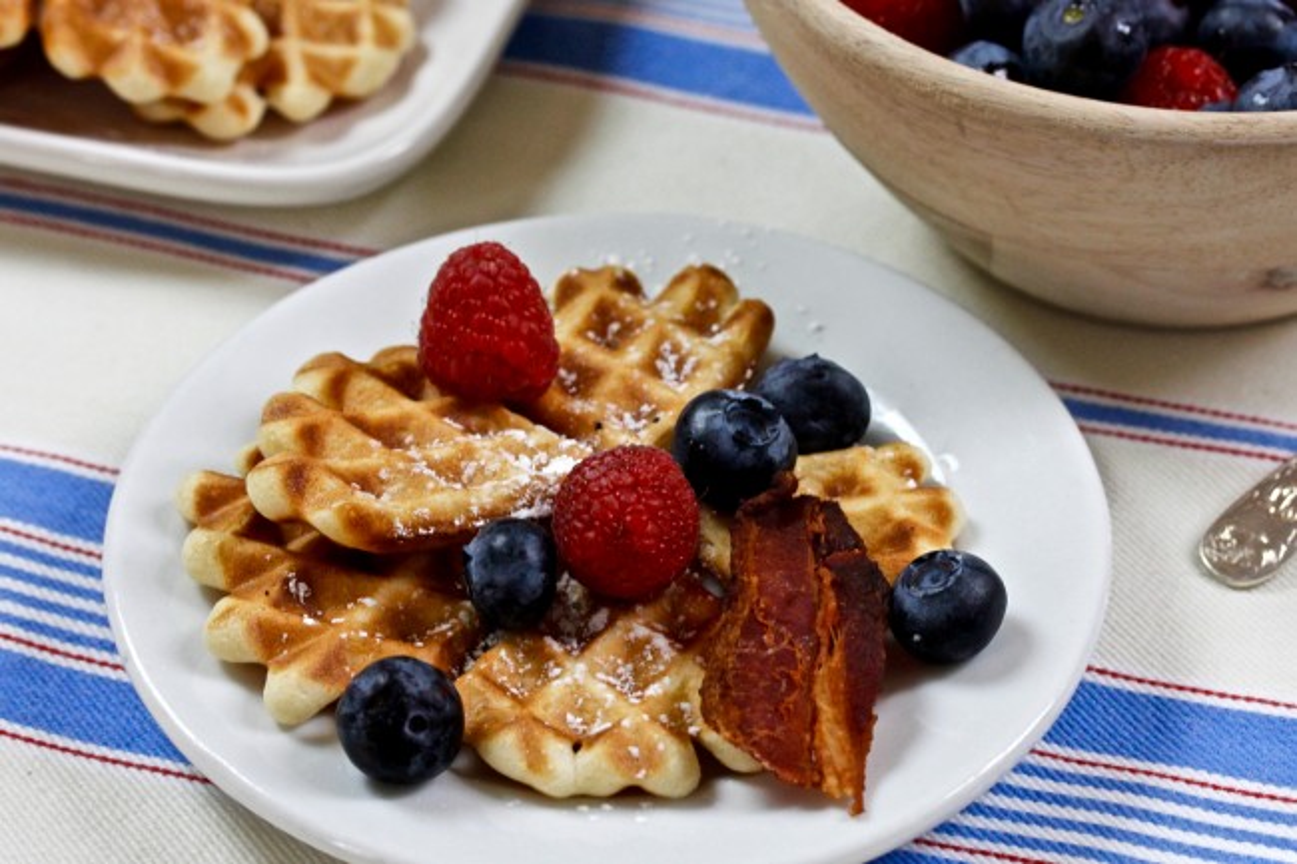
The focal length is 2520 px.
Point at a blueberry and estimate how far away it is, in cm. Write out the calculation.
Pixel: (400, 721)
Endpoints: (360, 673), (445, 769)
Span in the image = sqrt((445 - 360)^2 + (769 - 673)^2) = 128 px
Actual span ≈ 1.6 cm
Distance from the camera = focal length * actual span / span in the image = 2520 * 1.6 / 128 = 31.5 cm
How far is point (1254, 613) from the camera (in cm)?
35.9
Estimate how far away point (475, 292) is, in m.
0.353
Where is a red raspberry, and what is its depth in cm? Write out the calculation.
Pixel: (487, 328)
Endpoints: (463, 248), (509, 400)
Span in the image = sqrt((509 - 463)^2 + (400 - 248)^2) = 159 px
Actual span ≈ 2.2 cm
Distance from the camera = focal length * actual span / span in the image = 2520 * 2.2 / 159 = 34.9 cm
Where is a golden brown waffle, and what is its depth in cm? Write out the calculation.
Pixel: (400, 457)
Endpoints: (260, 441), (587, 453)
Span in the image = sqrt((587 - 260)^2 + (453 - 441)^2) = 327 px
Actual span ≈ 4.5 cm
Distance from the camera = focal length * actual span / span in the image = 2520 * 4.5 / 327 = 34.7 cm
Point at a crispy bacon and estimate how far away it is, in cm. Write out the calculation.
Pixel: (799, 645)
Endpoints: (791, 477), (807, 785)
Span in the image = sqrt((807 - 791)^2 + (785 - 477)^2) = 308 px
Actual span ≈ 3.9 cm
Distance from the camera = focal length * actual span / span in the image = 2520 * 3.9 / 308 = 31.9 cm
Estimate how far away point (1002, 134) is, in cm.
35.1
